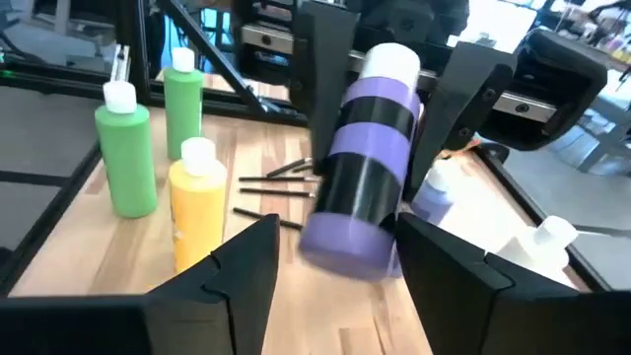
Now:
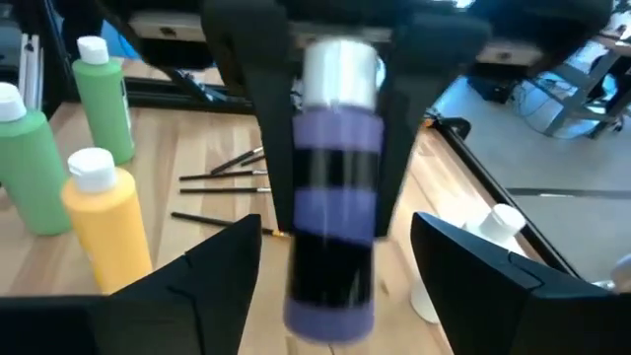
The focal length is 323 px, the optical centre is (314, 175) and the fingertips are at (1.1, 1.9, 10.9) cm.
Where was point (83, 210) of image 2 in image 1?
[186, 190]
